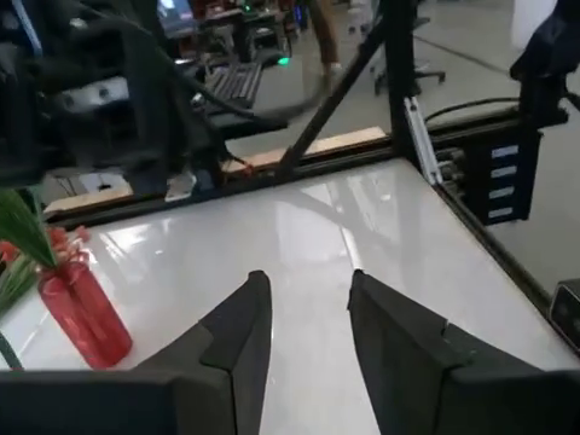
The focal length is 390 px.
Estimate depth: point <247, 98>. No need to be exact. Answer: 96 centimeters
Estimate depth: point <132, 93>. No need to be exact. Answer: 18 centimeters
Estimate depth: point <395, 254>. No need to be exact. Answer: 49 centimeters
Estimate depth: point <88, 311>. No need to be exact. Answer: 40 centimeters
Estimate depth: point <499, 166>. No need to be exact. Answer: 71 centimeters
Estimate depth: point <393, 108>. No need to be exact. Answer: 67 centimeters
